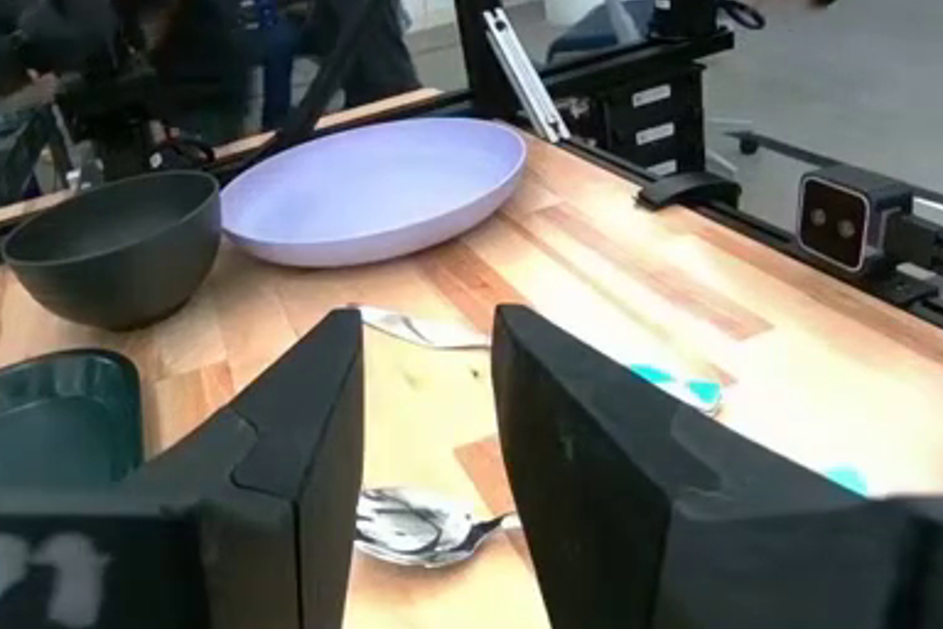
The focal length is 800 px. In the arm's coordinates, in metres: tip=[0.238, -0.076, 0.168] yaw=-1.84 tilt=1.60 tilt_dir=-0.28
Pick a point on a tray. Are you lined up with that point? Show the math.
Tray: at (38, 426)
Where the gripper would land if lowered vertically: below the image
Offset right in the image ≈ -0.228 m
Offset up in the image ≈ 0.282 m
Image right, in the arm's axes = (cos(yaw), sin(yaw)) = (cos(-1.84), sin(-1.84)) = (-0.266, -0.964)
Image up, in the arm's axes = (-sin(yaw), cos(yaw)) = (0.964, -0.266)
Move = offset right × image right + offset up × image up = -0.228 × (-0.266, -0.964) + 0.282 × (0.964, -0.266) = (0.332, 0.145) m
Target = tip + move = (0.238, -0.076) + (0.332, 0.145) = (0.570, 0.069) m
Distance to move = √(0.332² + 0.145²) = 0.362 m
Lined up (within 0.02 m)? 0.362 ≥ 0.02, so no
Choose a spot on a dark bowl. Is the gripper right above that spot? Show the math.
Dark bowl: at (106, 259)
Where the gripper would land if lowered vertically: below the image
Offset right in the image ≈ -0.190 m
Offset up in the image ≈ 0.353 m
Image right, in the arm's axes = (cos(yaw), sin(yaw)) = (cos(-1.84), sin(-1.84)) = (-0.266, -0.964)
Image up, in the arm's axes = (-sin(yaw), cos(yaw)) = (0.964, -0.266)
Move = offset right × image right + offset up × image up = -0.190 × (-0.266, -0.964) + 0.353 × (0.964, -0.266) = (0.391, 0.089) m
Target = tip + move = (0.238, -0.076) + (0.391, 0.089) = (0.629, 0.013) m
Distance to move = √(0.391² + 0.089²) = 0.401 m
Lined up (within 0.02 m)? 0.401 ≥ 0.02, so no
